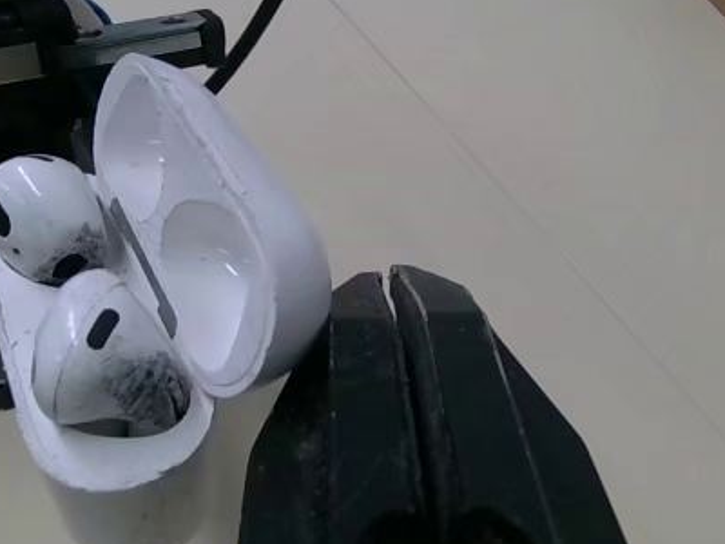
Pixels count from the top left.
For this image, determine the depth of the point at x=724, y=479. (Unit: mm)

about 255 millimeters

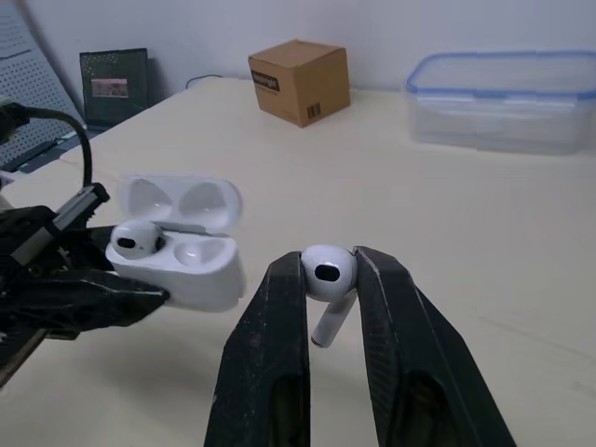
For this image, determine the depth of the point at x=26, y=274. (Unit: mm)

about 170 millimeters

